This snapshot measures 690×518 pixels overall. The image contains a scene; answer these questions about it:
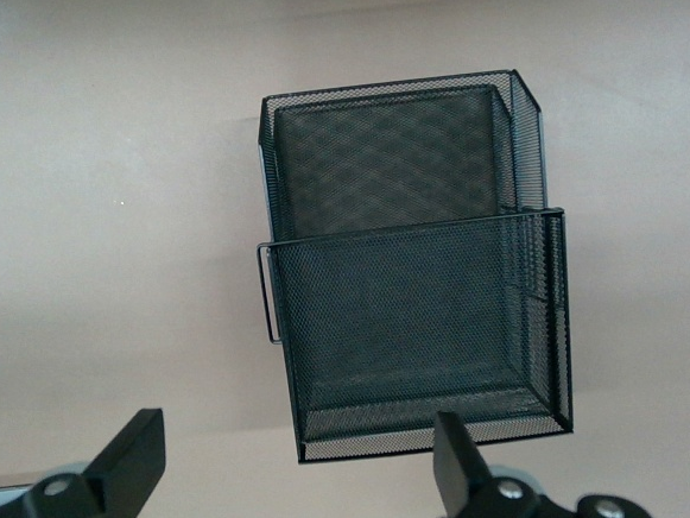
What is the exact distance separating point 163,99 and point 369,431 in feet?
1.35

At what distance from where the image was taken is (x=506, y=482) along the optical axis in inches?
4.23

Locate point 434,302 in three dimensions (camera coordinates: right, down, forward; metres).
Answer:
(0.101, 0.049, 0.527)

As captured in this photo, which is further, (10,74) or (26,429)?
(26,429)

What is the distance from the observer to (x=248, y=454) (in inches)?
22.03

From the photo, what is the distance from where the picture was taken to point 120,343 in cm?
53.9

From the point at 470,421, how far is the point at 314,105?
1.175ft

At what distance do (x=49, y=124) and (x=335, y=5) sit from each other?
34.3 cm

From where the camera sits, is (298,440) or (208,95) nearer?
(298,440)

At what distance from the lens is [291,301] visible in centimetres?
43.5

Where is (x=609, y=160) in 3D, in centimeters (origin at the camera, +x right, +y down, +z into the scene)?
(29.8, -11.0, 51.9)

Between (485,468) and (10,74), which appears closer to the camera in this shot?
(485,468)

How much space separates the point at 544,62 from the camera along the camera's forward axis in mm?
503

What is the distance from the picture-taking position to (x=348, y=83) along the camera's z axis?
501 millimetres

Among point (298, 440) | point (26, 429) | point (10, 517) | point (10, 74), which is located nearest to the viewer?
point (10, 517)

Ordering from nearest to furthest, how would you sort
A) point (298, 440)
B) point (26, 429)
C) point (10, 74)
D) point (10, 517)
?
point (10, 517)
point (298, 440)
point (10, 74)
point (26, 429)

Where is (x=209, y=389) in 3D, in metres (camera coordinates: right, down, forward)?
(-0.163, 0.156, 0.548)

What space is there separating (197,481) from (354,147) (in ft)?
1.47

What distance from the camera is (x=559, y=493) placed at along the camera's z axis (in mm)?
574

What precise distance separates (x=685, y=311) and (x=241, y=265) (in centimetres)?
52.4

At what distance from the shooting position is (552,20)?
1.629 ft

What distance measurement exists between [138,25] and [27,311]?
1.159ft

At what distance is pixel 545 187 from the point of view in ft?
1.31
